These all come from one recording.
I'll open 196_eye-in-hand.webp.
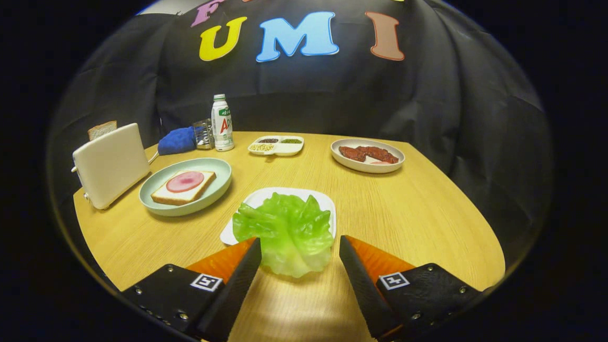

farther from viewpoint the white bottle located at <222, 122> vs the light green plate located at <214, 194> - The white bottle.
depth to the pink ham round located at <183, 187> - 260 millimetres.
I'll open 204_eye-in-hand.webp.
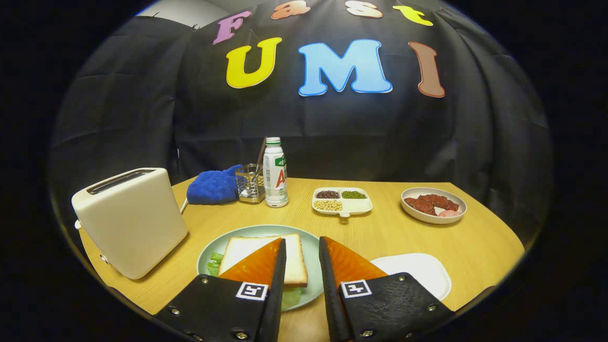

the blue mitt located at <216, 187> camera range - 444 millimetres.
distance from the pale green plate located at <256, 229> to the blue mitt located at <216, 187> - 227 millimetres.
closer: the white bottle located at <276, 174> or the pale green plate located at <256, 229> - The pale green plate.
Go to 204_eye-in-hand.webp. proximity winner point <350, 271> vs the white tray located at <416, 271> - Point <350, 271>.
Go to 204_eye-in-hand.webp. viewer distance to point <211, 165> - 834 millimetres.
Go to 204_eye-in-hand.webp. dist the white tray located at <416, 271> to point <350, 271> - 202 millimetres.
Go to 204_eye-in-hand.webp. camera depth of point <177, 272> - 173 millimetres.
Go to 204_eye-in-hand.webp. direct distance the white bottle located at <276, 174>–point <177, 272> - 349 millimetres.
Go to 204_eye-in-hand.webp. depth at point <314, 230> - 345 millimetres.
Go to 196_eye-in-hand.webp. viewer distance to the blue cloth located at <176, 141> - 476 millimetres.
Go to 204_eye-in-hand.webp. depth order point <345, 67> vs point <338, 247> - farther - Point <345, 67>.
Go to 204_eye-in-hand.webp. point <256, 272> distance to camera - 86 millimetres.
